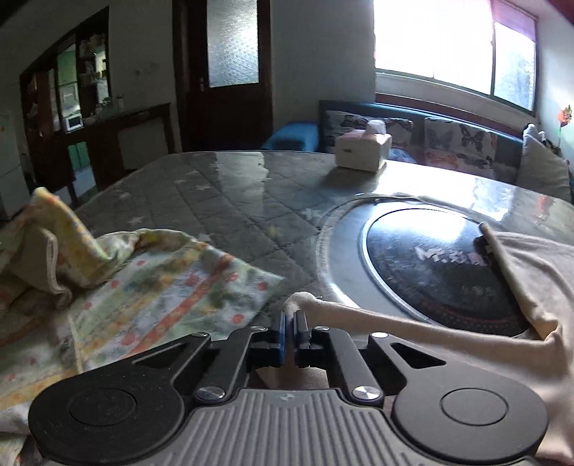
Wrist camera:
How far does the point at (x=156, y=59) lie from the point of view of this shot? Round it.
Maybe 171 centimeters.

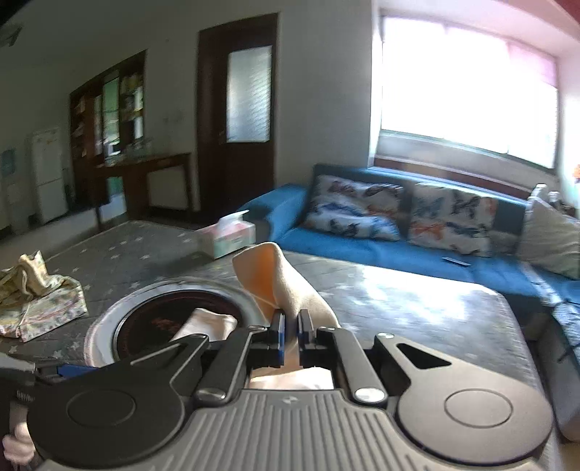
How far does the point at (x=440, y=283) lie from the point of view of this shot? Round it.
Maybe 54 centimeters.

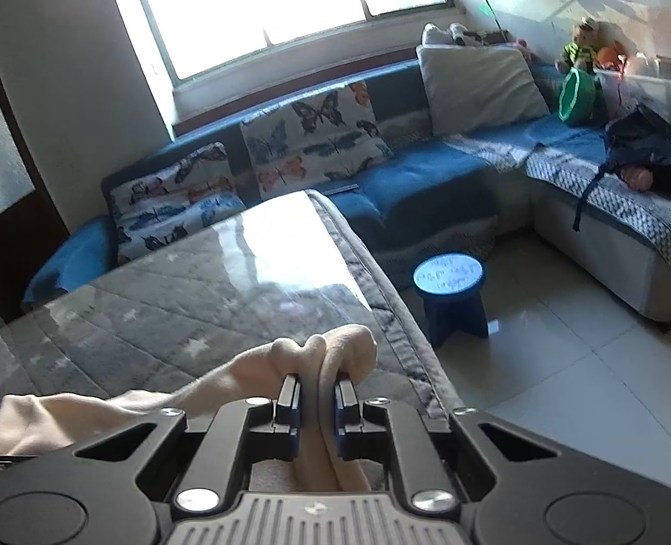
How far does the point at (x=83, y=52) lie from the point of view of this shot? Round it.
Maybe 153 centimeters.

